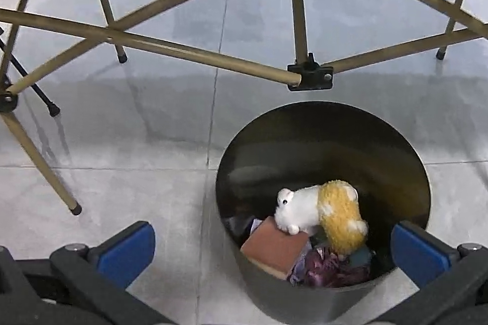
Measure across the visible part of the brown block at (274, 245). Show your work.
Actual span ~ 7.2 cm
Opposite edges: (253, 232), (297, 259)
Span in the image = sqrt((297 - 253)**2 + (259 - 232)**2) = 52 px
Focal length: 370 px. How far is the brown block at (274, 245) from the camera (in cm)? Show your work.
Depth = focal length * actual span / span in the image = 370 * 7.2 / 52 = 51.2 cm
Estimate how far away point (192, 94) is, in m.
0.80
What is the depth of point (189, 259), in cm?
57.7
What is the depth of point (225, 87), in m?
0.81
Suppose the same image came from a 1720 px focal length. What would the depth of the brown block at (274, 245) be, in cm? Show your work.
Depth = focal length * actual span / span in the image = 1720 * 7.2 / 52 = 238.2 cm
